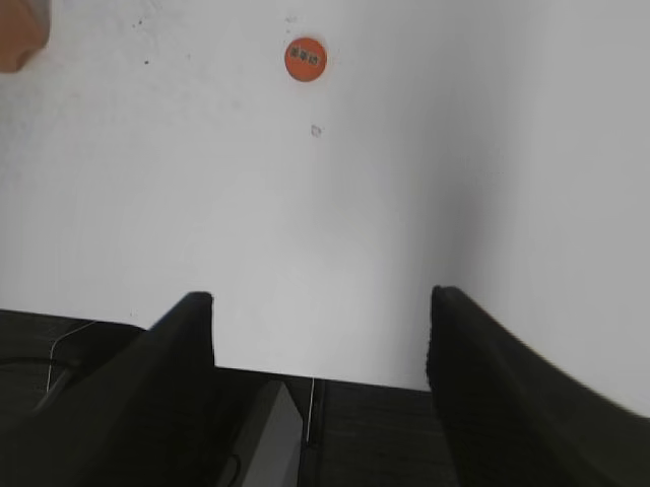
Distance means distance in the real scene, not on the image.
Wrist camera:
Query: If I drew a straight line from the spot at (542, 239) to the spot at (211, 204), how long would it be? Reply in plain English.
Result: Estimated: 238 mm.
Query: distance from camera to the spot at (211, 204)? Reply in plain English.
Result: Its depth is about 364 mm.
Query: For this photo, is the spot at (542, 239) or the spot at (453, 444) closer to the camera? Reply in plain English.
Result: The spot at (453, 444) is closest.
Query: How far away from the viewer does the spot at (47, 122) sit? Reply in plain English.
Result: The camera is 367 mm from the spot at (47, 122).
